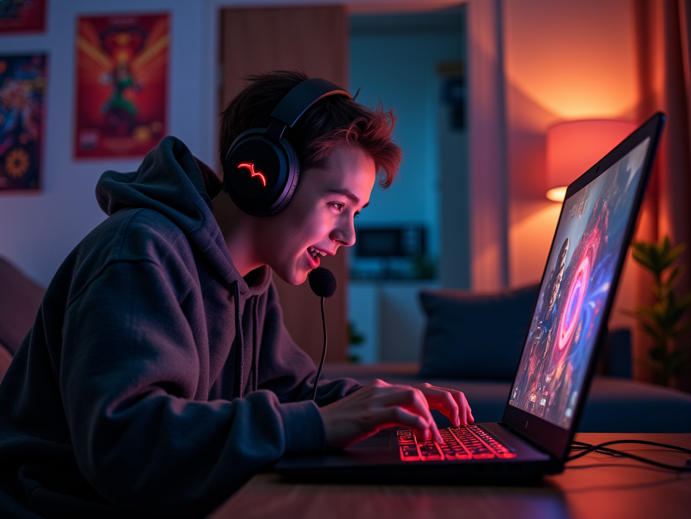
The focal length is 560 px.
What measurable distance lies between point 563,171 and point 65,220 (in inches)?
102

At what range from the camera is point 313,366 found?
41.9 inches

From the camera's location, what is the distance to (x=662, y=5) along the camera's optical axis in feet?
8.73

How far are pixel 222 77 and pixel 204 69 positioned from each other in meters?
0.10

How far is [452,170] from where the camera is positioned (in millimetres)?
3807

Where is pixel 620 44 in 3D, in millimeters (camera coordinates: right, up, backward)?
(1431, 1118, -2928)

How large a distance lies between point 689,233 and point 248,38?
2437 mm

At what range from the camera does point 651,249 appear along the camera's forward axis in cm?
242

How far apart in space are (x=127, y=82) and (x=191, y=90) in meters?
0.37

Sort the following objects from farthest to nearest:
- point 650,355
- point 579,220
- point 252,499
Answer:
1. point 650,355
2. point 579,220
3. point 252,499

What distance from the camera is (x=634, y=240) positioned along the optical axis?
267cm

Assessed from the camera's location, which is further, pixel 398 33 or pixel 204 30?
pixel 398 33

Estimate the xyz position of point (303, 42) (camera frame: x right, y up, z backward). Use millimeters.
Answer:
(-228, 1187, -3088)

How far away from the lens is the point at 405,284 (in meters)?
4.82

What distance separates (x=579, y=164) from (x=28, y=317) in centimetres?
221

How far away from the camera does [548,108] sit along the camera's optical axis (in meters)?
2.93

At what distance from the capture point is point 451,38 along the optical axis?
5.82 m

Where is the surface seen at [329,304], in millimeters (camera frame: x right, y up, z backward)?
(-85, -241, -3020)

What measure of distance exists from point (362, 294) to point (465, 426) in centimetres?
392

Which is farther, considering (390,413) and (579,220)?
(579,220)

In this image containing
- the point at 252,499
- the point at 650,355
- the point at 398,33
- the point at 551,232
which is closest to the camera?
the point at 252,499

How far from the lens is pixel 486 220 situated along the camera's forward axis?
2.97 meters

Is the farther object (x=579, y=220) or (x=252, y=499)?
(x=579, y=220)
